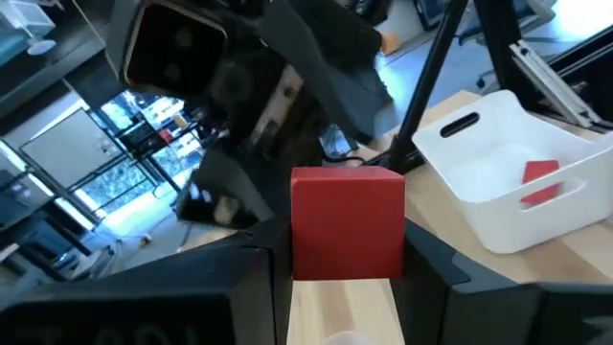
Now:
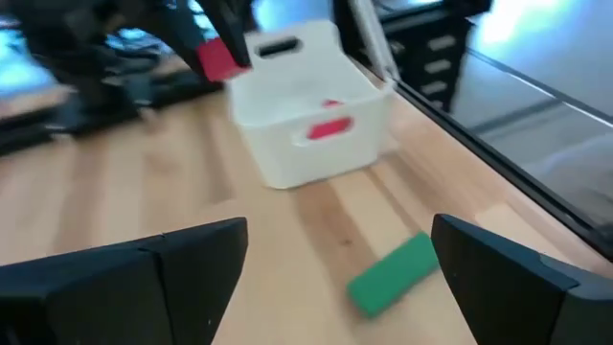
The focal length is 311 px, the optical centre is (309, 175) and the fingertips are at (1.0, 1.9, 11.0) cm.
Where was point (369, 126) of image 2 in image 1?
[599, 180]
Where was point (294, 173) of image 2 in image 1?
[522, 237]
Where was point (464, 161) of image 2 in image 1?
out of view
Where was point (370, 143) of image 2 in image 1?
[602, 195]
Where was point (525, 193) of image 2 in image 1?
out of view
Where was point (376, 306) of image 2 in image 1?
out of view
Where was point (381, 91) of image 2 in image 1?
[598, 142]
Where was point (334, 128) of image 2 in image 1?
[562, 189]
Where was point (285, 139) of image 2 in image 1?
[512, 208]
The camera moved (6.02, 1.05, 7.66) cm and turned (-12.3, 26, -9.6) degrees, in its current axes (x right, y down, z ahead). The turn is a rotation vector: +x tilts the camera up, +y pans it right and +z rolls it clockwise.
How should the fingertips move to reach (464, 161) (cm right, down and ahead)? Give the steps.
In image 1: out of view, so can't triangulate
Depth ≈ 29.7 cm
Right of the camera = (x − centre x) × depth ÷ focal length = (464 − 309) × 29.7 ÷ 311 = 14.8 cm
Down from the camera = (y − centre y) × depth ÷ focal length = (161 − 175) × 29.7 ÷ 311 = -1.3 cm
From the fingertips = (right, down, depth) − fingertips = (14.8, -1.3, 29.7) − (1.0, 1.9, 11.0) = (13.8, -3.2, 18.7) cm
Is that point where the fingertips would close? no
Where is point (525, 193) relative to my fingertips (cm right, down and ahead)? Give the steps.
In image 1: out of view, so can't triangulate
Depth ≈ 25.9 cm
Right of the camera ≈ 18.2 cm
Down from the camera ≈ 1.5 cm
From the fingertips = (right, down, depth) − fingertips = (18.2, 1.5, 25.9) − (1.0, 1.9, 11.0) = (17.2, -0.4, 14.9) cm
Is that point where the fingertips would close? no
